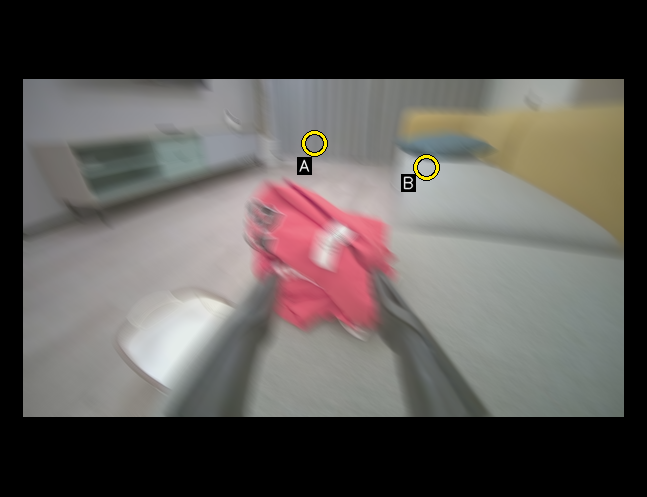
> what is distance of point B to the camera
118 cm or so.
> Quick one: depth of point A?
372 cm or so.
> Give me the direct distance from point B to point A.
My estimate is 298 cm.
